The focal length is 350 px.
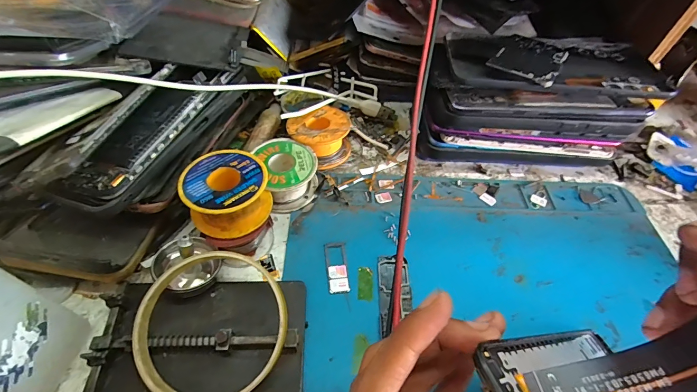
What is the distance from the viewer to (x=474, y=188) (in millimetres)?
300

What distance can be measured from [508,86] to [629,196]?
0.16 metres

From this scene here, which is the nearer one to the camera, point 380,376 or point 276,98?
point 380,376

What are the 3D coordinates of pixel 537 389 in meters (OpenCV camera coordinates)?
(0.069, 0.070, 0.126)

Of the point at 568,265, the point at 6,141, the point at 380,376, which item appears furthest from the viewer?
the point at 568,265

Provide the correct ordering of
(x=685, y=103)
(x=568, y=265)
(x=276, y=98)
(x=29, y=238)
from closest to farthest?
1. (x=29, y=238)
2. (x=568, y=265)
3. (x=276, y=98)
4. (x=685, y=103)

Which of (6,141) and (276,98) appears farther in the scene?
(276,98)

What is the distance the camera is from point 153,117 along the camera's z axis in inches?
9.72

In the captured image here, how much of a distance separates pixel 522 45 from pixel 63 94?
0.34 m

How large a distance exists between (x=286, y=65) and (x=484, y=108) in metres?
0.18

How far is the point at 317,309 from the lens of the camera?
0.23 metres

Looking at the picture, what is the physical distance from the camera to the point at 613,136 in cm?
28.0

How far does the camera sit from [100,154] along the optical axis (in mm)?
230

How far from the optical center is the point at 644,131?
1.184 feet

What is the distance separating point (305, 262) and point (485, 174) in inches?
7.08

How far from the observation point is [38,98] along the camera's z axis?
0.22 m

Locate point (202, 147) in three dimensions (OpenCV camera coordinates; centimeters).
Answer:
(-11.2, -3.7, 26.5)

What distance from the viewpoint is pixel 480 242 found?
0.27m

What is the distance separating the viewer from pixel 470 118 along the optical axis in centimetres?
26.2

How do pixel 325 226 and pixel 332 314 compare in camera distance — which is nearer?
pixel 332 314

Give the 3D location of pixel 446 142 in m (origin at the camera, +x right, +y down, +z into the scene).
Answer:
(0.082, -0.044, 0.287)

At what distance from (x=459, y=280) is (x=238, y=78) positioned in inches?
9.36

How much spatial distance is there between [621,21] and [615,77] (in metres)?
0.11
